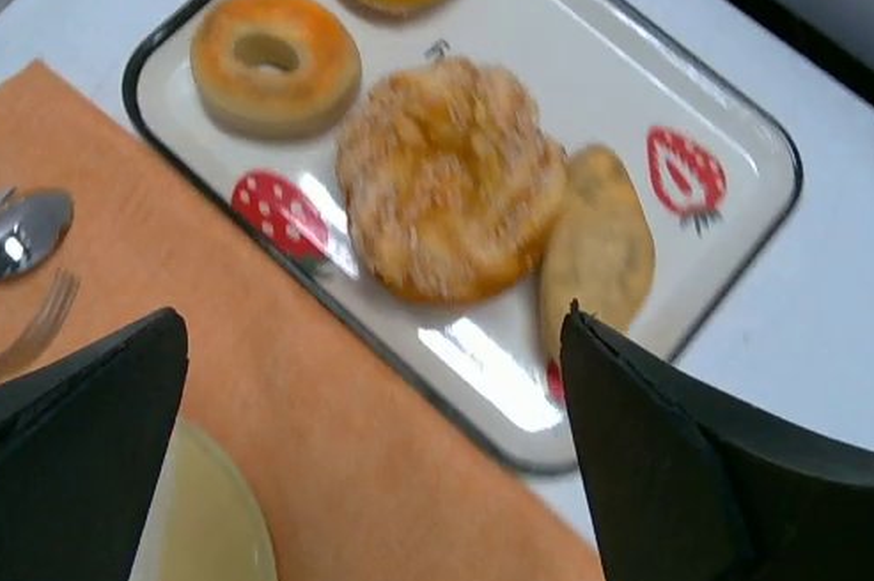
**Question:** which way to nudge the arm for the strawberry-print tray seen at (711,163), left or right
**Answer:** Right.

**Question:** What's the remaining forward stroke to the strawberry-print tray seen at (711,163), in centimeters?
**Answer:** 22.6 cm.

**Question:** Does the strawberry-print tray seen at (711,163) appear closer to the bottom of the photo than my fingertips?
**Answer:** No.

